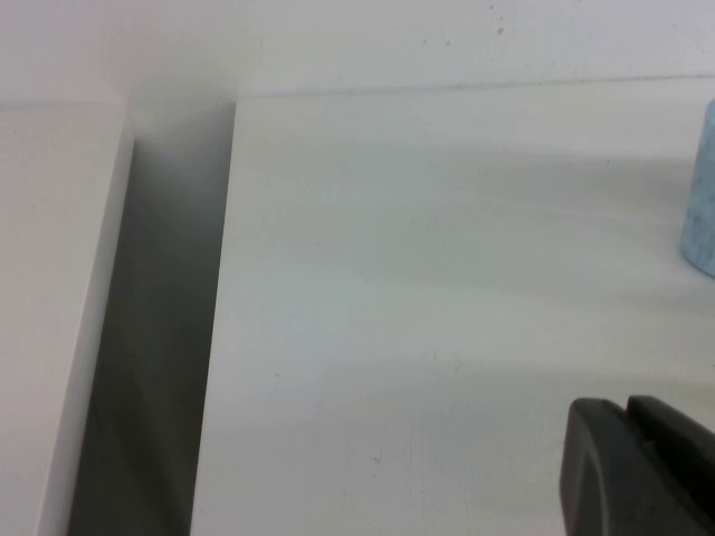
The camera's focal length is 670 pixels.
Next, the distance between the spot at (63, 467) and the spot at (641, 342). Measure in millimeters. 288 millimeters
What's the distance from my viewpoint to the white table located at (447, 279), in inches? 15.3 inches
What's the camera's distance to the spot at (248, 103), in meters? 0.561 meters
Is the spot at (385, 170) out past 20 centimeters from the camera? Yes
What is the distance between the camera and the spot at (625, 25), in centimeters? 56.3 centimeters
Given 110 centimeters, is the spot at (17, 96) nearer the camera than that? Yes
